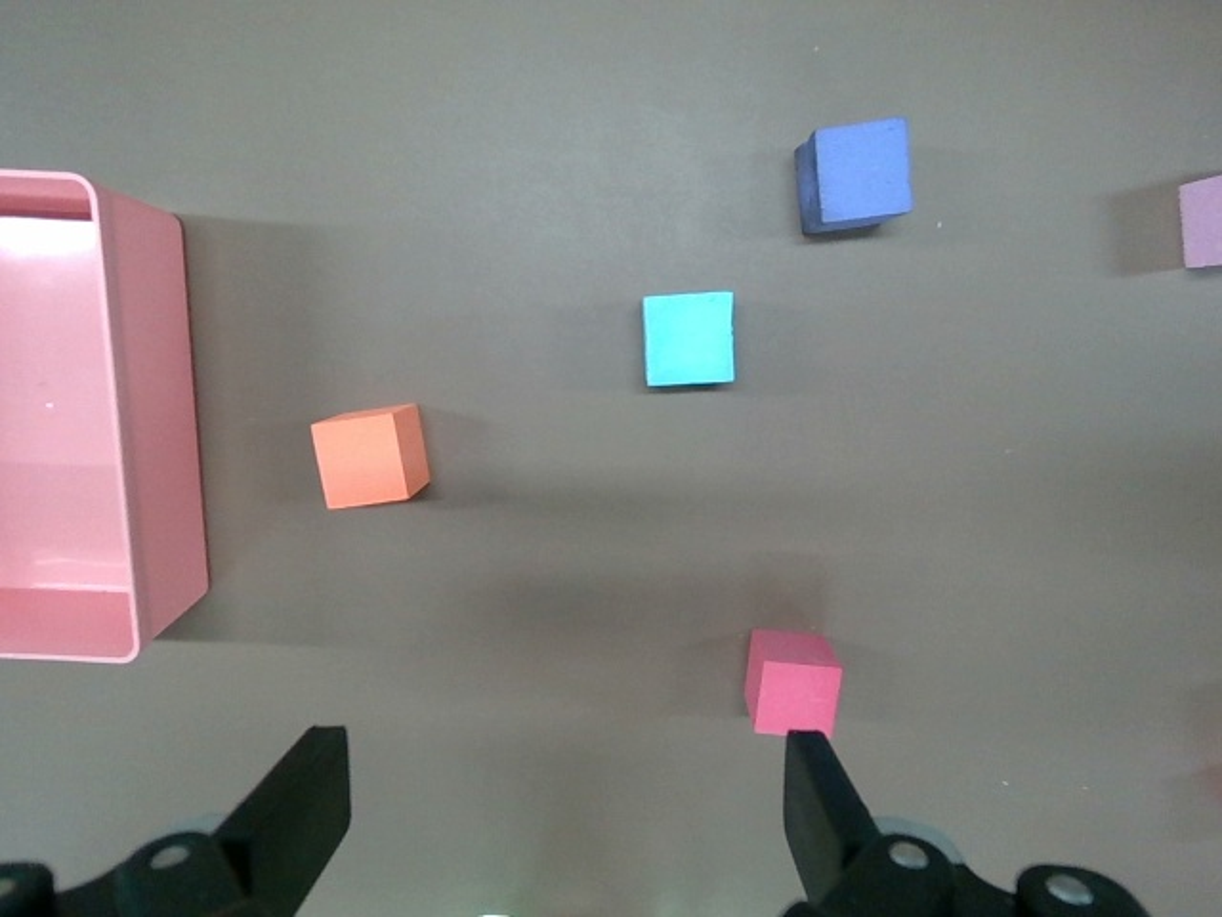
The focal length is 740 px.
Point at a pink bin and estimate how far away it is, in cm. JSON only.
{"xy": [104, 562], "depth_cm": 59.6}
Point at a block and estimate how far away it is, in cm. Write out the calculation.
Position in the image: (371, 457)
Endpoints: (319, 466), (424, 448)
Size in pixels = √((424 − 319)² + (466 − 448)²) = 107 px
Real size ≈ 7.7 cm
Distance = focal length × real size / size in pixels = 740 × 7.7 / 107 = 53.3 cm
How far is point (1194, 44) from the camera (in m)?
0.510
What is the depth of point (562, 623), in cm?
60.2
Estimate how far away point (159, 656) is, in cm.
61.6
